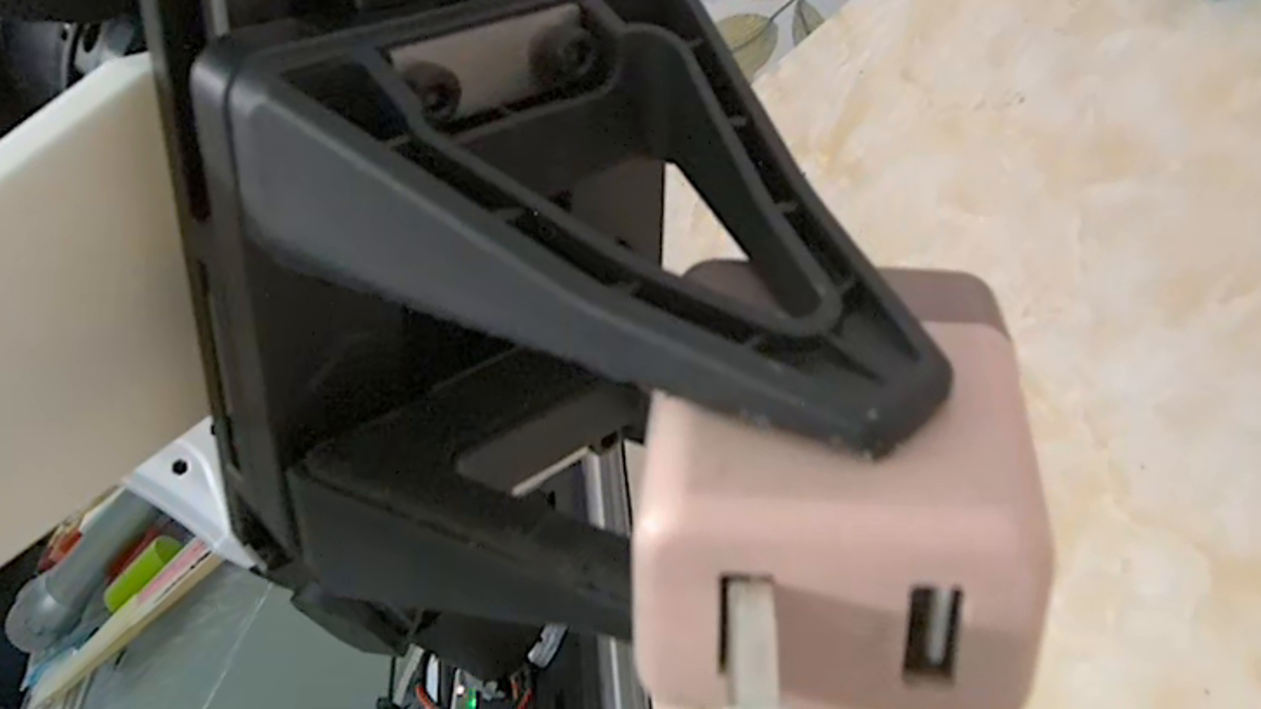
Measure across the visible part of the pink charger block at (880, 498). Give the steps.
True size ≈ 3.7 cm
Edge pixels: (640, 498), (1043, 498)
Size in the image = 1043 - 640 = 403 px
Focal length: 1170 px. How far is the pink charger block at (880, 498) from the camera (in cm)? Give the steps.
Distance = focal length × true size / size in the image = 1170 × 3.7 / 403 = 10.7 cm
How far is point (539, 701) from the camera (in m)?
0.524
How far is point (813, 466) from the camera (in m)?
0.109
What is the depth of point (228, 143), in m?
0.130
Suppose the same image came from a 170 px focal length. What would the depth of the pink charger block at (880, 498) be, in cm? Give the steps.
Distance = focal length × true size / size in the image = 170 × 3.7 / 403 = 1.6 cm
